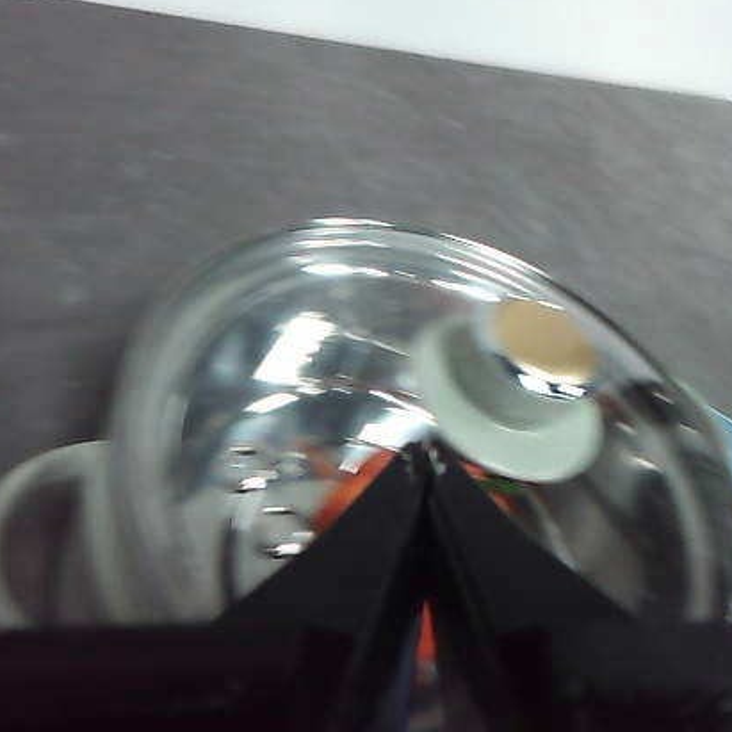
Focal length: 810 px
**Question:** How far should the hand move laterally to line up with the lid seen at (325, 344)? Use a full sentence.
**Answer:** The lateral offset of the lid from the gripper fingertips is 42 mm left.

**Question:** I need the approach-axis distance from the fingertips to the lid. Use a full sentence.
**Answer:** The approach depth from the fingertips to the lid is about 204 mm.

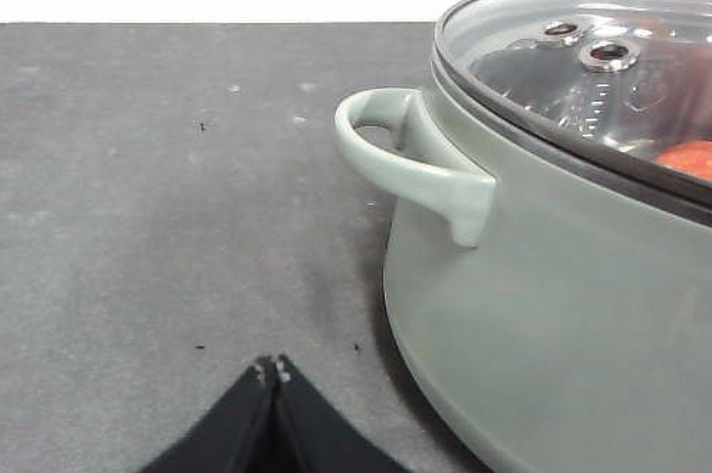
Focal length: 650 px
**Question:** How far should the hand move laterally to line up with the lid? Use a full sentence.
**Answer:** The lateral offset of the lid from the gripper fingertips is 144 mm right.

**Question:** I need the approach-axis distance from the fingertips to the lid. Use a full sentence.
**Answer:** The approach depth from the fingertips to the lid is about 182 mm.

